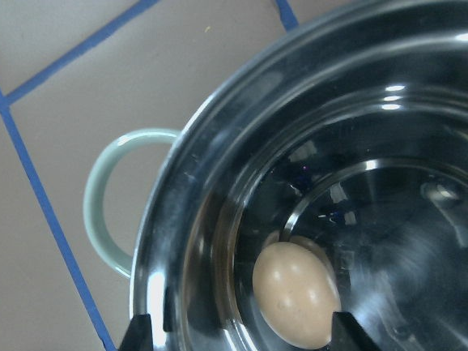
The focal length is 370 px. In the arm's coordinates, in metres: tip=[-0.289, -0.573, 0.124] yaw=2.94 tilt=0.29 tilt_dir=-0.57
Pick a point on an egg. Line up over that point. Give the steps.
Egg: pixel (295, 295)
Where the gripper would land: (258, 296)
Gap right in the image ≈ 0.020 m
Gap up in the image ≈ 0.001 m
Image right, in the arm's axes = (cos(yaw), sin(yaw)) = (cos(2.94), sin(2.94)) = (-0.980, 0.200)
Image up, in the arm's axes = (-sin(yaw), cos(yaw)) = (-0.200, -0.980)
Move = gap right × image right + gap up × image up = 0.020 × (-0.980, 0.200) + 0.001 × (-0.200, -0.980) = (-0.020, 0.003) m
Target = tip + move = (-0.289, -0.573) + (-0.020, 0.003) = (-0.309, -0.570) m
Distance to move = √((-0.020)² + 0.003²) = 0.02022 m
Lined up before the move (within 0.02 m)? 0.02022 ≥ 0.02, so no
